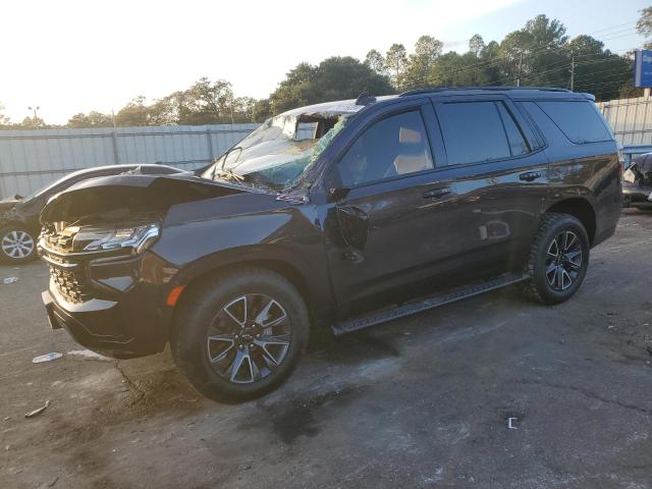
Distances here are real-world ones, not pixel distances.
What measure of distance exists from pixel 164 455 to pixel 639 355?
3292mm

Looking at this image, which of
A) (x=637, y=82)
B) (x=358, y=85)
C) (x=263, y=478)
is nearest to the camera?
(x=263, y=478)

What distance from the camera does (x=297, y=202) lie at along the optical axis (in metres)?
3.14

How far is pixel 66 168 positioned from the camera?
13633mm

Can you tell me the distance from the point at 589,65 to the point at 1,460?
8481 centimetres

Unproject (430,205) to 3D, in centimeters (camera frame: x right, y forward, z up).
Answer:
(75, 356, 28)

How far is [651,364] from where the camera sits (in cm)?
344

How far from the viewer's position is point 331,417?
9.71ft

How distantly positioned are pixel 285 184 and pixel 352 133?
57 cm

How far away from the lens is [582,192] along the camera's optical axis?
4527mm

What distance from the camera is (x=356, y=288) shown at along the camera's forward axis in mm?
3369

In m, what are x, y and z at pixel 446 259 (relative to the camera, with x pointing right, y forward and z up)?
(0.91, 3.75, -0.11)

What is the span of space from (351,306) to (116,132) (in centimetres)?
1310

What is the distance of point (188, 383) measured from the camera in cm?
346

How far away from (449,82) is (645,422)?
8224cm

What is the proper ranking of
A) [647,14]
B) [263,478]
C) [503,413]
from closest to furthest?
1. [263,478]
2. [503,413]
3. [647,14]

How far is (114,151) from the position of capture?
14359 mm

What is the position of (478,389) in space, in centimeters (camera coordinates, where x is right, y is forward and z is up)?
(99, 320, -94)

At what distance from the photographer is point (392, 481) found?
2.38m

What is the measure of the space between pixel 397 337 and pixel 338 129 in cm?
178

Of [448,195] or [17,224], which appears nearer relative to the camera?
[448,195]

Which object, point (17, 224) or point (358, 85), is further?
point (358, 85)

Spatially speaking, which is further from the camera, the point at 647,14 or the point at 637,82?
the point at 647,14
